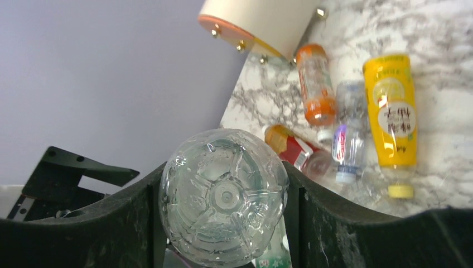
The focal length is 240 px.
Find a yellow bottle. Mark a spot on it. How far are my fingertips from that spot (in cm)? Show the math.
Where the fingertips would meet: at (227, 165), depth ≈ 14.9 cm
Yellow bottle: at (386, 69), depth ≈ 36.2 cm
Ahead = object depth − fingertip depth = 36.2 − 14.9 = 21.3 cm
Right of the fingertips ≈ 23.1 cm
Down from the fingertips ≈ -11.8 cm
Total distance = √(ahead² + right² + down²) = √(21.3² + 23.1² + (-11.8)²) = 33.6 cm
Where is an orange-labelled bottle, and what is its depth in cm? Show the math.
Position in the image: (312, 61)
Opposite edges: (301, 95), (333, 90)
Apparent size = √((333 − 301)² + (95 − 90)²) = 32 px
True size ≈ 6.1 cm
Depth = focal length × true size ÷ apparent size = 240 × 6.1 ÷ 32 = 45.8 cm
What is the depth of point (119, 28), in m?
0.660
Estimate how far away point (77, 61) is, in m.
0.639
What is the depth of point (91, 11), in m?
0.620
